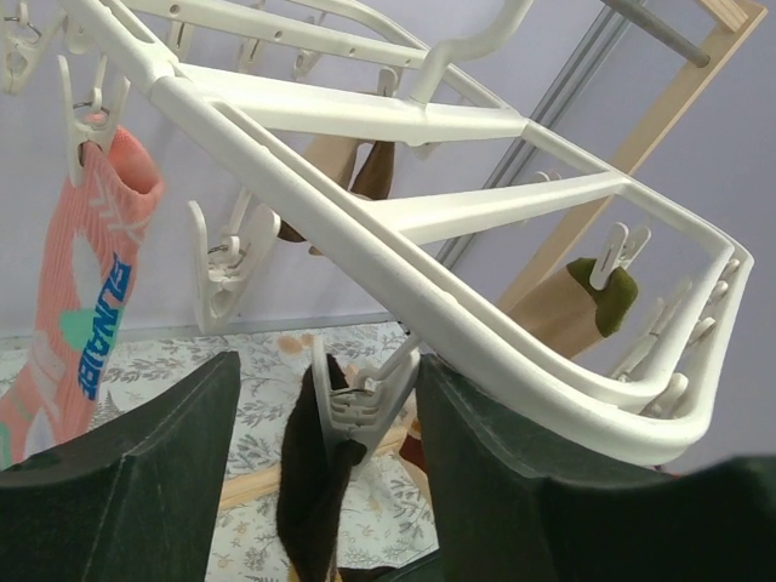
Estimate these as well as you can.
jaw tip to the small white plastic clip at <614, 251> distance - 307 mm
